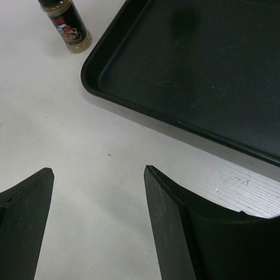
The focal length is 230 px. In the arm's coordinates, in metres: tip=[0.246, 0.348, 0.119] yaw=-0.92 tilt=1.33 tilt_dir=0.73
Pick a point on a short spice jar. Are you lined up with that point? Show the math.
Short spice jar: pixel (64, 22)
Going straight down, the gripper lands at: (133, 200)
Gap right in the picture ~ -0.061 m
Gap up in the picture ~ 0.219 m
Picture right, in the arm's axes = (cos(yaw), sin(yaw)) = (cos(-0.92), sin(-0.92)) = (0.606, -0.796)
Picture up, in the arm's axes = (-sin(yaw), cos(yaw)) = (0.796, 0.606)
Move = gap right * picture right + gap up * picture up = -0.061 * (0.606, -0.796) + 0.219 * (0.796, 0.606) = (0.137, 0.181) m
New position = tip + move = (0.246, 0.348) + (0.137, 0.181) = (0.383, 0.529) m
Length of the move = sqrt(0.137**2 + 0.181**2) = 0.227 m
Lined up (within 0.02 m)? 0.227 >= 0.02, so no
